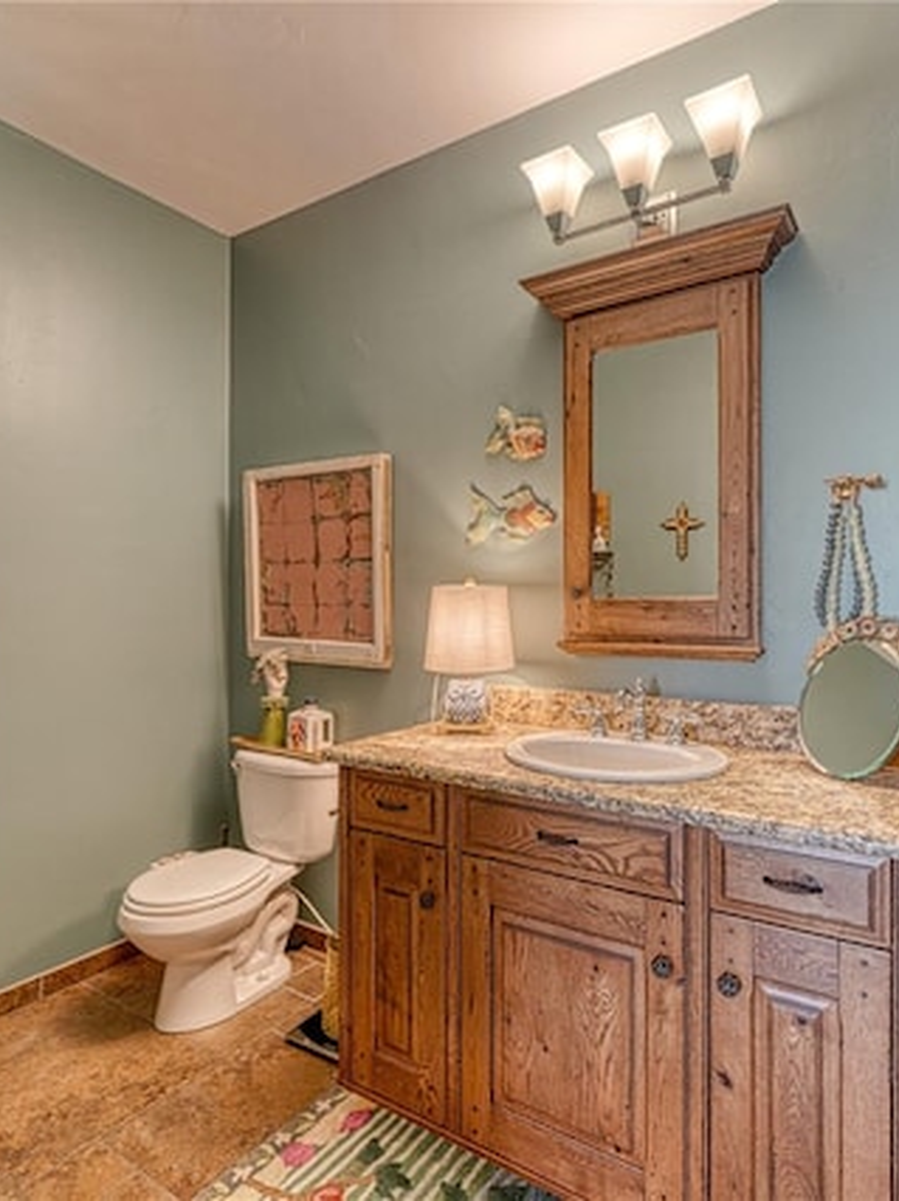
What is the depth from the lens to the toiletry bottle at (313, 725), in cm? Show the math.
Edges: (310, 701), (310, 754)
True size parallel to the image plane ≈ 18.0 cm
Size in pixels = 754 − 701 = 53 px
Focal length ≈ 770 px
Distance from the camera = focal length × true size / size in pixels = 770 × 18.0 / 53 = 261.5 cm
